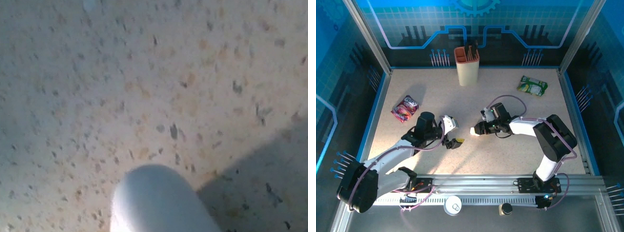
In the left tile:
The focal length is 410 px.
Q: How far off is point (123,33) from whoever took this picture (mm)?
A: 161 millimetres
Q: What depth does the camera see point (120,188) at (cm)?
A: 11.2 centimetres
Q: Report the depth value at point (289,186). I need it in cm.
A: 11.2 centimetres
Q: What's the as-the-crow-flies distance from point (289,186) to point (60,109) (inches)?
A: 4.1 inches
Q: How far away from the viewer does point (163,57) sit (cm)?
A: 14.7 centimetres
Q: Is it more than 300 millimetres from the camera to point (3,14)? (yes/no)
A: no
